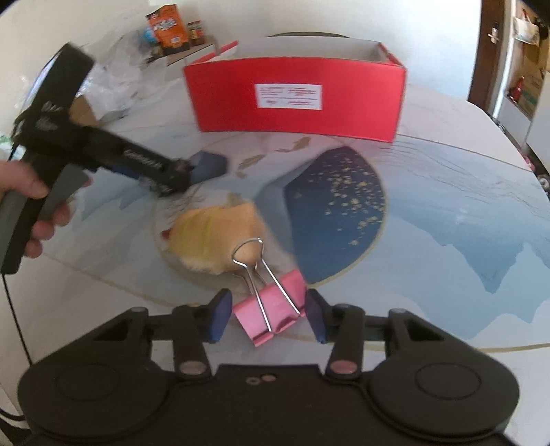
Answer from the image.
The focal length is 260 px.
[INFO] further back: pixel (253, 107) or the pink binder clip at (271, 308): Pixel (253, 107).
[INFO] pixel (304, 135) range from camera: 0.32 metres.
[INFO] the yellow plush toy at (215, 236) z-depth: 0.16 metres.
